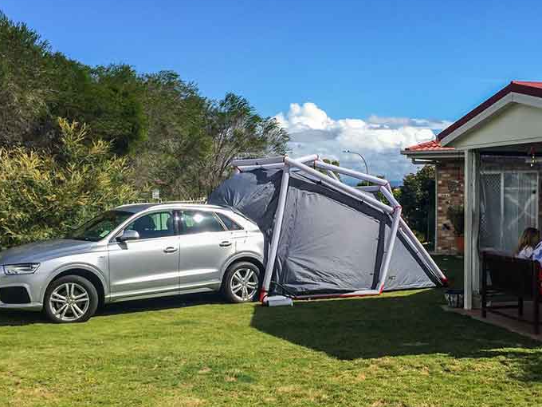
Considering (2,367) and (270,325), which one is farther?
(270,325)

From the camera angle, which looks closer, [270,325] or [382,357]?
[382,357]

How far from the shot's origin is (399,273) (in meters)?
11.9

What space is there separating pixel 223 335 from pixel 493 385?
352 centimetres

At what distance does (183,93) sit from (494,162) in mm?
30762

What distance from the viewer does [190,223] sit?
10545 millimetres

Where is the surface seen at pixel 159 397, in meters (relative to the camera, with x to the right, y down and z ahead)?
(-0.93, 1.61, 5.94)

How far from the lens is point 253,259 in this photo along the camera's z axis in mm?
10963

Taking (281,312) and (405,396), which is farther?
(281,312)

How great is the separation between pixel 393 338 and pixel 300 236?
3586mm

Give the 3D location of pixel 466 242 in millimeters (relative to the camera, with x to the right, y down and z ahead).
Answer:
(2741, 542, 9693)

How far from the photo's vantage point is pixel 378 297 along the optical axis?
444 inches

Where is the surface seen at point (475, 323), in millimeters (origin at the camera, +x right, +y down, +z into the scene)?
(2610, 1534, 8826)

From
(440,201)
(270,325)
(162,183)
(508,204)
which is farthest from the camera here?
(162,183)

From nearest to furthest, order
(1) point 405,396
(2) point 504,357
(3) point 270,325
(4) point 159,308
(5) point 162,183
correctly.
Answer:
(1) point 405,396, (2) point 504,357, (3) point 270,325, (4) point 159,308, (5) point 162,183

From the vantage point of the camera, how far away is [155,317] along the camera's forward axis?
32.7 ft

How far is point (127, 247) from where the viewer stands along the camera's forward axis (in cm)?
989

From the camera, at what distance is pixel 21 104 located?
15.9 metres

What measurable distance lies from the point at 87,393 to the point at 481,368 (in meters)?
3.60

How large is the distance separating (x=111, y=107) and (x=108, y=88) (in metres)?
1.39

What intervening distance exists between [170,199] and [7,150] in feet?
62.0

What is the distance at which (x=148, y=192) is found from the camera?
19.4 metres

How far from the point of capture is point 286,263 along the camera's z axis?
11169 mm
